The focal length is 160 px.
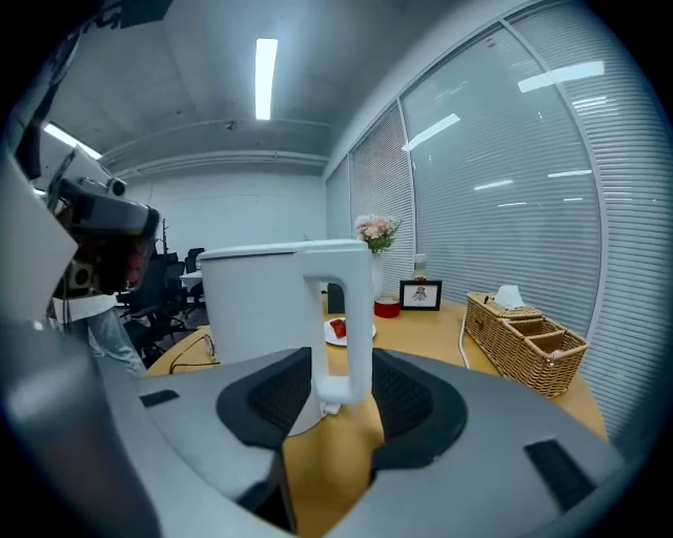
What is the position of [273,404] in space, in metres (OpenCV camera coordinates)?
(-0.032, 0.068, 0.063)

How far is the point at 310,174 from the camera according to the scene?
119.96 inches

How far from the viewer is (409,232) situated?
3.847 feet

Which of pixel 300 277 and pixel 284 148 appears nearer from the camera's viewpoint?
pixel 300 277

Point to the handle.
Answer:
(342, 314)

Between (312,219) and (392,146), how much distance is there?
215.8cm

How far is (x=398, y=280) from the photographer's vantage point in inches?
52.30

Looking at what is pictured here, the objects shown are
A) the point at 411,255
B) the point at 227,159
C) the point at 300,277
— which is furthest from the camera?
the point at 227,159

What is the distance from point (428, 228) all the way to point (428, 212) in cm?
11.2

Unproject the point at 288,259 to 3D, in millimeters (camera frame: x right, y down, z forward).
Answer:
(-42, -9, 131)

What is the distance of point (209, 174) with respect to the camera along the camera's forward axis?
2.42 meters

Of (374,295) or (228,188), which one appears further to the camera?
(228,188)

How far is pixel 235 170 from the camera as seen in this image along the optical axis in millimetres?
2582

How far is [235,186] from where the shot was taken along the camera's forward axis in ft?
8.57

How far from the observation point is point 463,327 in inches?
14.13

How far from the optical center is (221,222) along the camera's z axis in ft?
8.50

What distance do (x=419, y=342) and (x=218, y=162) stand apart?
146.36 inches

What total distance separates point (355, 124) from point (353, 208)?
117.4 centimetres
